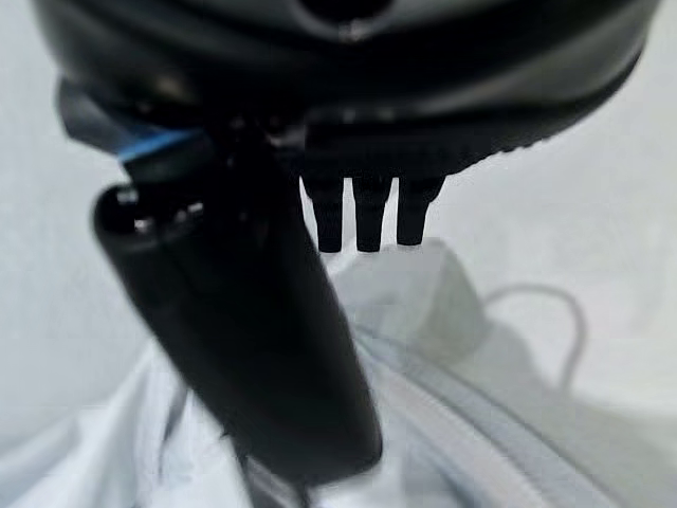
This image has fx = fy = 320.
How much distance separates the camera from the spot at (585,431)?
around 18.4cm
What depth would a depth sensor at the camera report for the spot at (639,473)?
around 16.8cm
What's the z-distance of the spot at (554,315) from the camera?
around 21.2cm
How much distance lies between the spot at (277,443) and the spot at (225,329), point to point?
around 3.6cm
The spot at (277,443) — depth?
around 7.9cm
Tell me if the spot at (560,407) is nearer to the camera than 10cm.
no
